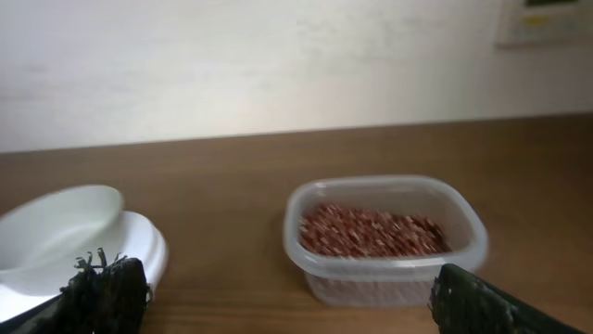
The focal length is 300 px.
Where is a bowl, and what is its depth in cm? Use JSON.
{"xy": [359, 282], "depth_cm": 23.9}
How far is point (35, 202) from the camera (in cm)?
31.2
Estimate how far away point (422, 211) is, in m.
0.304
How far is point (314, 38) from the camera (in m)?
0.536
